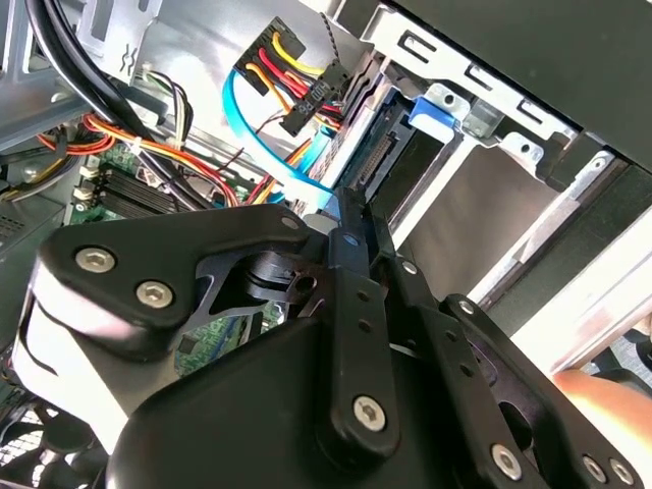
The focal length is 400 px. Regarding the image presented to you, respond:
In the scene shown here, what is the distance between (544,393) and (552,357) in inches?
15.55

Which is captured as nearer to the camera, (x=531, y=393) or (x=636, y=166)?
(x=531, y=393)

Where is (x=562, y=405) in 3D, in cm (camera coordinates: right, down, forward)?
(5.4, 3.7, 9.0)

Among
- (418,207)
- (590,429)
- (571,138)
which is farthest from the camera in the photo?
(418,207)

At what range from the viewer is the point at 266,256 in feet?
0.350

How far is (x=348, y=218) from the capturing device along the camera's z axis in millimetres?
137

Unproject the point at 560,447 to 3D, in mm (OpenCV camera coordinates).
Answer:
(47, 41, 80)

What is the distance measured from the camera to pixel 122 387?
0.215 ft

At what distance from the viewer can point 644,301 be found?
383 millimetres

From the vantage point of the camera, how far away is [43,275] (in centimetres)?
6.6

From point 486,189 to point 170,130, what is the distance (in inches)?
9.10

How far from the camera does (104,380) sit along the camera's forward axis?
0.065 m

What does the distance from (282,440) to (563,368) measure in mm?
472

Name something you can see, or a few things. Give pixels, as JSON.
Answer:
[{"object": "blue data cable", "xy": [281, 168]}]

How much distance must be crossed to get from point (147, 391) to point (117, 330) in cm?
1.1

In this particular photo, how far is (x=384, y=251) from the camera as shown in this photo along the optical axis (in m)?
0.129

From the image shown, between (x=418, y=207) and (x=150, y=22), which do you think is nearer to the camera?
(x=418, y=207)

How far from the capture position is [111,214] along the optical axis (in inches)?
13.11
